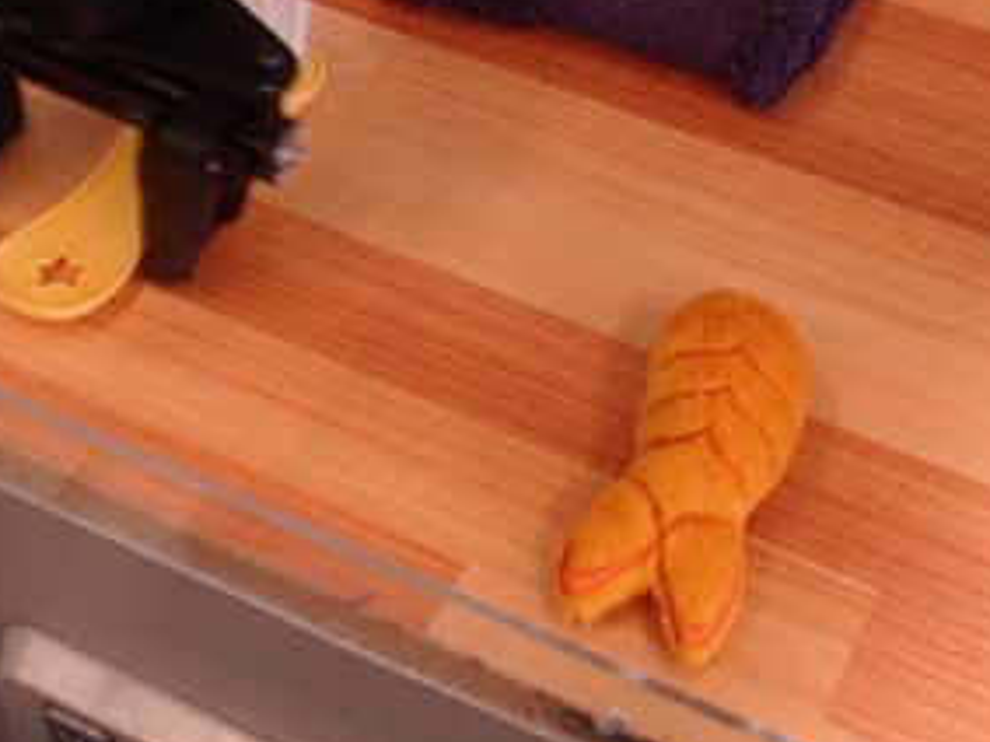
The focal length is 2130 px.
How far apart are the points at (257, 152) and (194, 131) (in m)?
0.013
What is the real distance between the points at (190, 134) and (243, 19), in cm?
2.5
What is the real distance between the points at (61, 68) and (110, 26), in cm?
2.5
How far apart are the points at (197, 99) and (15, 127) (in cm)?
7.9
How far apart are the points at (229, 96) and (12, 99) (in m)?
0.078
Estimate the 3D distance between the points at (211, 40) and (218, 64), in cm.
0.7
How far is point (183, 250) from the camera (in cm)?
43.5
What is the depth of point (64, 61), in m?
0.429
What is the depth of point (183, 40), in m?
0.408
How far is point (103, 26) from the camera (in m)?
0.409
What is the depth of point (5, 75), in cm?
46.3
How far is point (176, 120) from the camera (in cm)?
41.3
